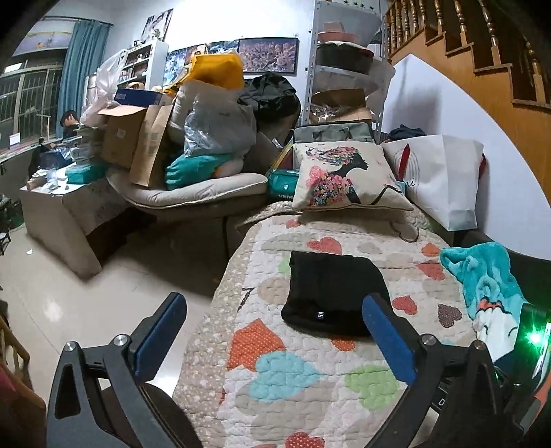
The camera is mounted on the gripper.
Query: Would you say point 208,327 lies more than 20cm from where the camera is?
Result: yes
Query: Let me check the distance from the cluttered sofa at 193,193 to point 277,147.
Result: 54.5cm
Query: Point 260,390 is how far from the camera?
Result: 22.7cm
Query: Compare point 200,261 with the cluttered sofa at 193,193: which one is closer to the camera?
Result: the cluttered sofa at 193,193
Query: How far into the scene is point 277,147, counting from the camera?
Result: 101.5cm
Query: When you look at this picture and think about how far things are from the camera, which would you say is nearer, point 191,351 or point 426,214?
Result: point 191,351
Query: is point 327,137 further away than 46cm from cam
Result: yes
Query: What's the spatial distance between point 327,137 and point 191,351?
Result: 95.7cm
